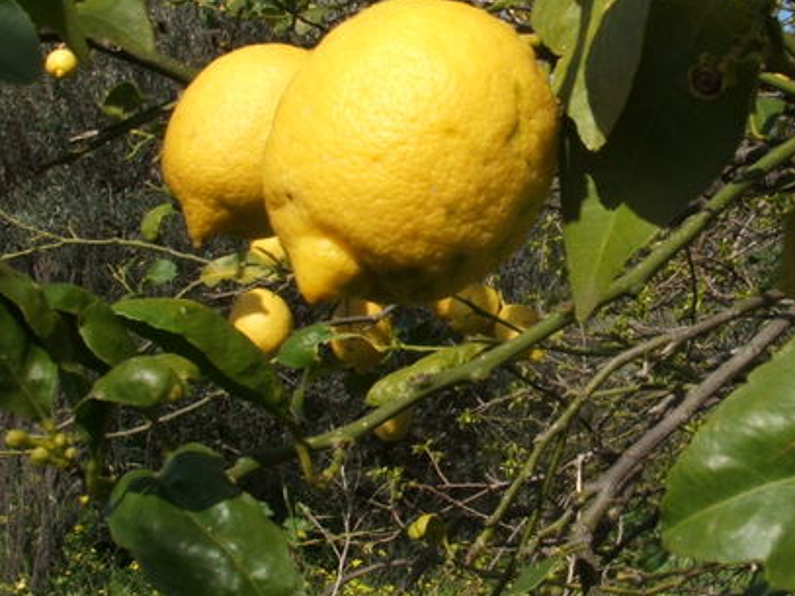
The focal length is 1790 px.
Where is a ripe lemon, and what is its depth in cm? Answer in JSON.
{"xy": [411, 153], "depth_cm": 44.8}
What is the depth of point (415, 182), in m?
0.450
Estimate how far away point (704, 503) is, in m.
0.405
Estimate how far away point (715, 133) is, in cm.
45.4
